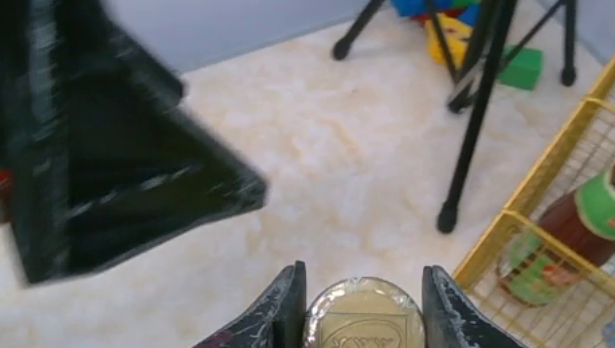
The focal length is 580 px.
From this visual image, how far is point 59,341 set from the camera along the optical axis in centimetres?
46.5

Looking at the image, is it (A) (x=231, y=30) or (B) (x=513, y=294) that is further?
(A) (x=231, y=30)

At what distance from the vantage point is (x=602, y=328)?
1.251 ft

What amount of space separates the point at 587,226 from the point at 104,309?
368 mm

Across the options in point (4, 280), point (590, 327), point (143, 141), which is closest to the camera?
point (143, 141)

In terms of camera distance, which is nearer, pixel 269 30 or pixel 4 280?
pixel 4 280

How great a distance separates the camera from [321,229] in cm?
52.1

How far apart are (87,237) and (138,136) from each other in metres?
0.035

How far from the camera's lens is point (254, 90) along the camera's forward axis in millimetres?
615

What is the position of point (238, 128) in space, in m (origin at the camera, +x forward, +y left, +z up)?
(0.585, 0.065, 0.044)

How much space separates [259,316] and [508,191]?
18.97 inches

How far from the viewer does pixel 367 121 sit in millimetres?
593

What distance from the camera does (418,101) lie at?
1.996 feet

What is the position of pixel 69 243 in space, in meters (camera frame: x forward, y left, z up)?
(0.179, 0.069, -0.021)

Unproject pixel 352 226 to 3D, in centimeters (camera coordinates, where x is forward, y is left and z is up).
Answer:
(52.2, -4.2, -4.7)

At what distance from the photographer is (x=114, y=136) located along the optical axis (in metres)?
0.173

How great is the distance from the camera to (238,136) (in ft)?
1.905

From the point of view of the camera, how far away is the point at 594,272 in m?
0.323

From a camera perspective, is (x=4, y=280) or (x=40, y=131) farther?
(x=4, y=280)

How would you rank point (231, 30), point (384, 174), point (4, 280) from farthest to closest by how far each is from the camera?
1. point (231, 30)
2. point (384, 174)
3. point (4, 280)

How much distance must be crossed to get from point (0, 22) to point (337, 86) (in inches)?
18.93

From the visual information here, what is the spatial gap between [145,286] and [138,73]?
1.184 feet

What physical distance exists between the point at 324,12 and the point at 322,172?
0.843 feet
